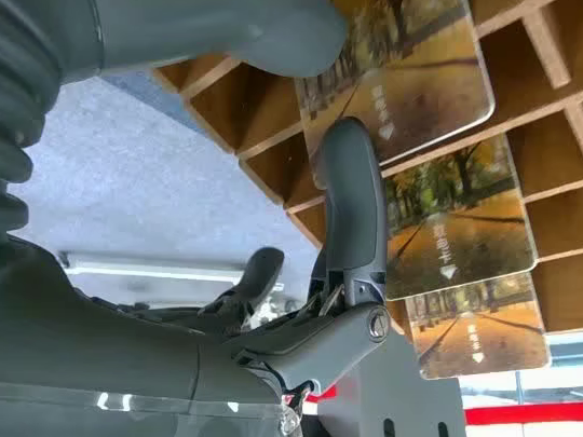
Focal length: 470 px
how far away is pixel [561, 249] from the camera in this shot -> I'd estimate 141 mm.
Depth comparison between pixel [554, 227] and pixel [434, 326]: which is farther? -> Looks like pixel [434, 326].
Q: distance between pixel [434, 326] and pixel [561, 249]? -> About 56 mm apart.
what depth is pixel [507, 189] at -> The depth is 135 mm.
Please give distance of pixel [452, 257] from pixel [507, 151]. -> Just about 37 mm.
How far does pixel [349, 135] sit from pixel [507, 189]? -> They're about 52 mm apart.
